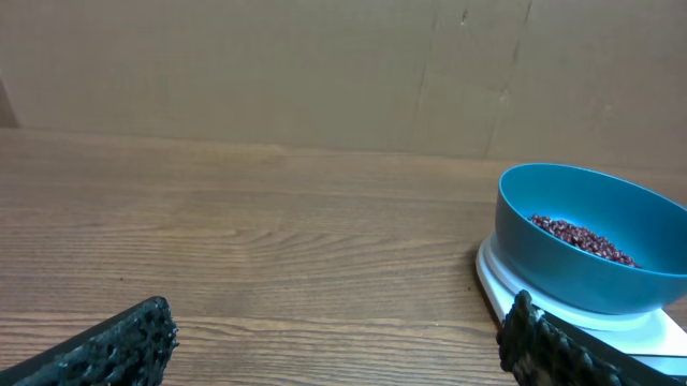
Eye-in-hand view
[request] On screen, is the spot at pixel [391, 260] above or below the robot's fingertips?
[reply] above
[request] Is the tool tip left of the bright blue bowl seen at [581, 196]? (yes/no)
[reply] yes
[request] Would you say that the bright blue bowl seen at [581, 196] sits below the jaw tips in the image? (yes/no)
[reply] no
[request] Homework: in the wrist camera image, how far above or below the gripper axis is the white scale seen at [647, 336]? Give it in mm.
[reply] 157 down
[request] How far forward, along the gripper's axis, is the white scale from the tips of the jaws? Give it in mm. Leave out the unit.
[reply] 133
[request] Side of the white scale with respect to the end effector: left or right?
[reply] right
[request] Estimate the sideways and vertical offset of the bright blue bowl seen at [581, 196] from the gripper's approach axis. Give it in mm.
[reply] 253 right, then 93 down
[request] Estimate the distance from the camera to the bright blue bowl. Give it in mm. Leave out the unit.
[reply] 369
